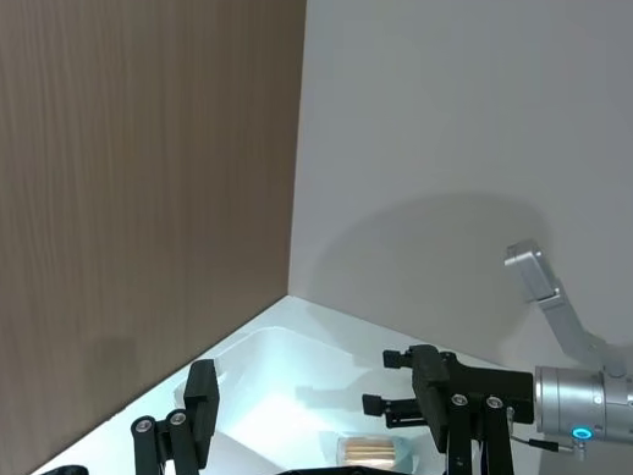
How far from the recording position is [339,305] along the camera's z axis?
937 millimetres

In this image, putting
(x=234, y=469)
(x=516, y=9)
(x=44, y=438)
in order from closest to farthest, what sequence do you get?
(x=234, y=469) → (x=44, y=438) → (x=516, y=9)

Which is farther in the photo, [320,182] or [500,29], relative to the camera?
[320,182]

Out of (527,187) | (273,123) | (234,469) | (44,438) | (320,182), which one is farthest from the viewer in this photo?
(320,182)

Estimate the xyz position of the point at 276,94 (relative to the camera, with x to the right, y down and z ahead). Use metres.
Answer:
(-0.065, -0.234, 0.775)

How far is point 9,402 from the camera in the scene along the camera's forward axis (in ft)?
1.63

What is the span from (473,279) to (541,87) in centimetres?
31.1

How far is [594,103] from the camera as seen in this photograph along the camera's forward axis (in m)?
0.65

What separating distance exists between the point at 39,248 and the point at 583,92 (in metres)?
0.70

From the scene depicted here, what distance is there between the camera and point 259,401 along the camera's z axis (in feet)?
2.20

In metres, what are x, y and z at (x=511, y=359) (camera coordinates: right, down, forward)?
(0.321, 0.200, 0.817)

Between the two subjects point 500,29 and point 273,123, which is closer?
point 500,29

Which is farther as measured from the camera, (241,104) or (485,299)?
(485,299)

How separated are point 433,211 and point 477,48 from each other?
257mm

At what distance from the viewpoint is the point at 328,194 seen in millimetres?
870

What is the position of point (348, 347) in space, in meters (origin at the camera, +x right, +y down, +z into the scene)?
(0.055, 0.188, 0.843)

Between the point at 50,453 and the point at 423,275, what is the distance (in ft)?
1.96

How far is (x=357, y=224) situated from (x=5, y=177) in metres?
0.56

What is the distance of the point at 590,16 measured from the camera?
0.62 meters

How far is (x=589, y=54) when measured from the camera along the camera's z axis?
2.074ft

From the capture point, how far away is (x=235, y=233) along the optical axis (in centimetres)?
77.4

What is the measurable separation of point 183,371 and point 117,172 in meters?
0.34

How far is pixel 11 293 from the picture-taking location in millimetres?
470
